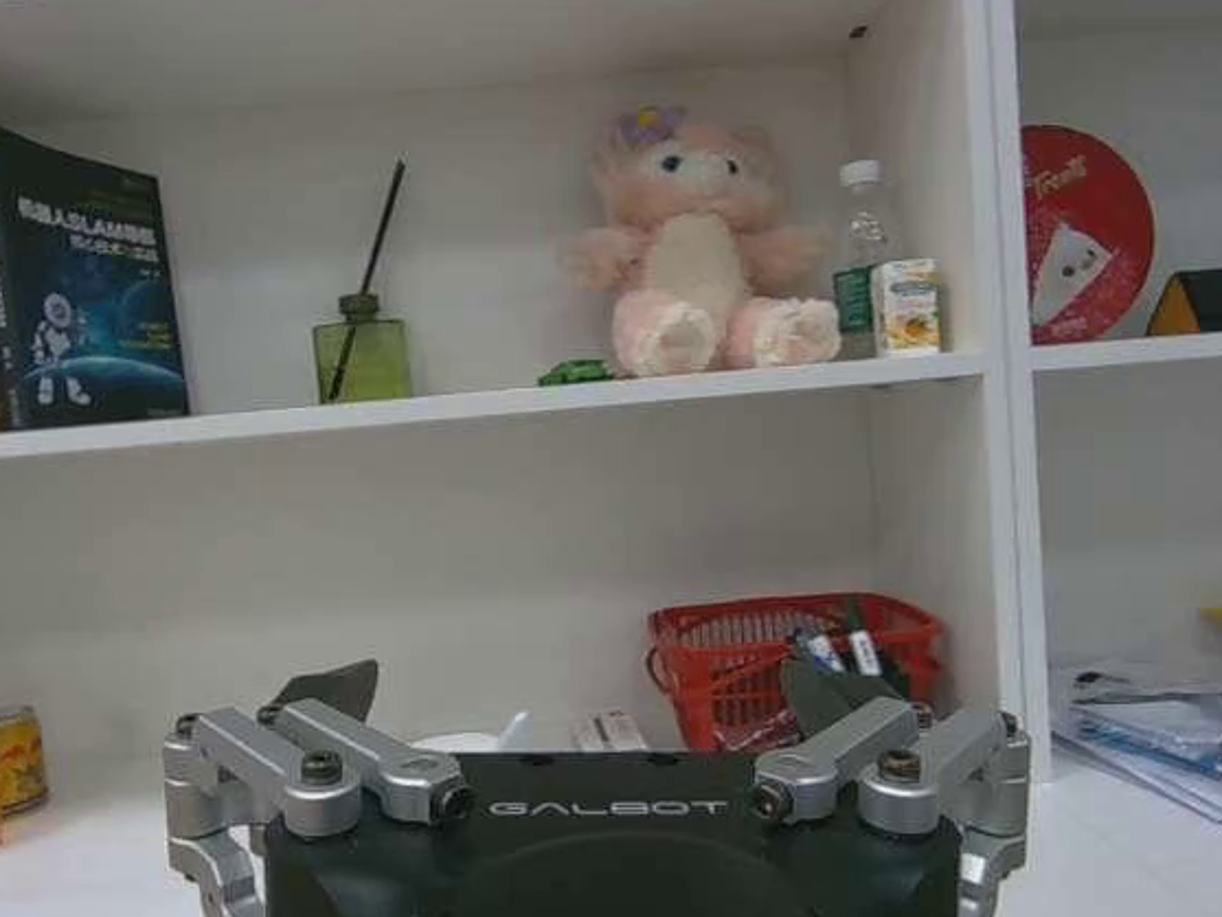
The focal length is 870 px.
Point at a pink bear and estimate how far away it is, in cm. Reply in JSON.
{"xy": [692, 248], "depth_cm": 77.4}
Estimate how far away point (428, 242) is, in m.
0.884
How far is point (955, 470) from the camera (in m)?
0.718
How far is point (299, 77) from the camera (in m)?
0.815
